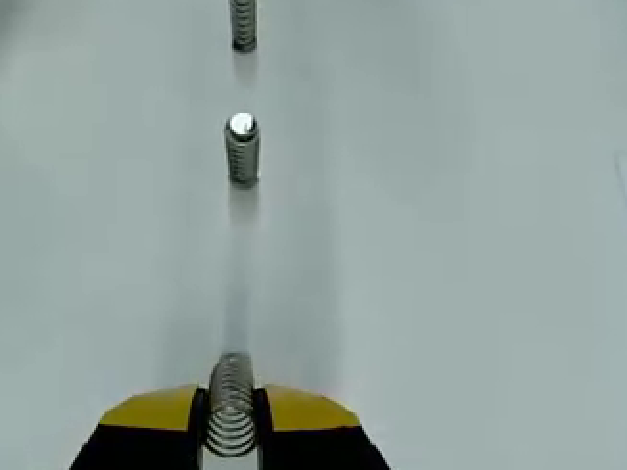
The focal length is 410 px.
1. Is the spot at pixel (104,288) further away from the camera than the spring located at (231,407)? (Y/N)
Y
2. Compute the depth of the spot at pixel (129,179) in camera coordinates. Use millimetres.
214 millimetres
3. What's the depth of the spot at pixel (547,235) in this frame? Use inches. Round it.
10 inches
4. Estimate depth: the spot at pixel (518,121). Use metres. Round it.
0.27 metres
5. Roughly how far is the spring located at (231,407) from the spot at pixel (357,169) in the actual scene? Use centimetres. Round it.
16 centimetres
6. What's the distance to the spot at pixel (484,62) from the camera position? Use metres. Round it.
0.28 metres
